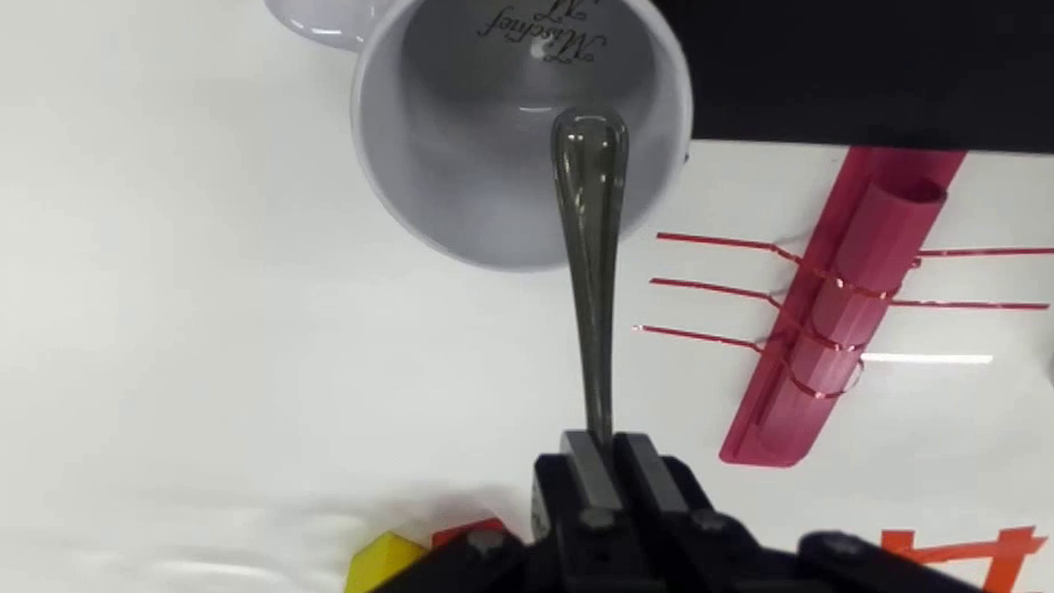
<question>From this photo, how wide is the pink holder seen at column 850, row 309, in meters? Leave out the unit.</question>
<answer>0.040</answer>
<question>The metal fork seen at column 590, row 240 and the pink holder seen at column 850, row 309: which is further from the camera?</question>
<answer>pink holder</answer>
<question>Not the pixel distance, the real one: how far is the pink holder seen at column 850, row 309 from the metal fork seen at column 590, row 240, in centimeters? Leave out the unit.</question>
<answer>19.7</answer>
